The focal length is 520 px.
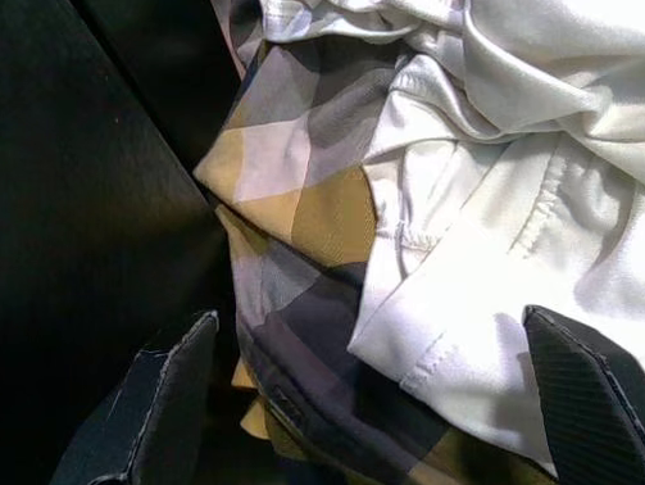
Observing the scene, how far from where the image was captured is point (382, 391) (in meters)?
0.15

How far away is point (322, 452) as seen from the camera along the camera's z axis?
15.9 centimetres

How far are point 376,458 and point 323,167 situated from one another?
9.8cm

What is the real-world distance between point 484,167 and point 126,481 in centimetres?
11.8

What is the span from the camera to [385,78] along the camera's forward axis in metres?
0.17

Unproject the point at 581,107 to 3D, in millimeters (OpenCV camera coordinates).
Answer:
(54, -28, 111)

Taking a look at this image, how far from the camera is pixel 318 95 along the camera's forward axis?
20.2 centimetres

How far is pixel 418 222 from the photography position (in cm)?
14.3

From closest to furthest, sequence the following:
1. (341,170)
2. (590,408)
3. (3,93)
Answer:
1. (590,408)
2. (3,93)
3. (341,170)

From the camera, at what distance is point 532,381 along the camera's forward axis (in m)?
0.12

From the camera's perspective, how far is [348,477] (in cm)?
15.5

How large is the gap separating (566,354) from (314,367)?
0.285ft

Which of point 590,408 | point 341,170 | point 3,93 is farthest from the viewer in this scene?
point 341,170

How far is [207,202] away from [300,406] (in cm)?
9.7

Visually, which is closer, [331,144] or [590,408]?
[590,408]

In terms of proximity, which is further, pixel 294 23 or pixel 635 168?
pixel 294 23

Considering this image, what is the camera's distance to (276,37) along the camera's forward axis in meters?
0.21

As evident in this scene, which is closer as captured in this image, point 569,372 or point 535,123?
point 569,372

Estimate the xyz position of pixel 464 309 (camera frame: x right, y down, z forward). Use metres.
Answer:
(0.035, 0.017, 0.130)

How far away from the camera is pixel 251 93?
21.9 centimetres

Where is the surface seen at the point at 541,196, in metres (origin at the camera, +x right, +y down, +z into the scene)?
(0.056, -0.012, 0.135)

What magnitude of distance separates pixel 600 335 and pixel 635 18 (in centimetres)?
5.7

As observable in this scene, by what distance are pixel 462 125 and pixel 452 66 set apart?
0.052 feet
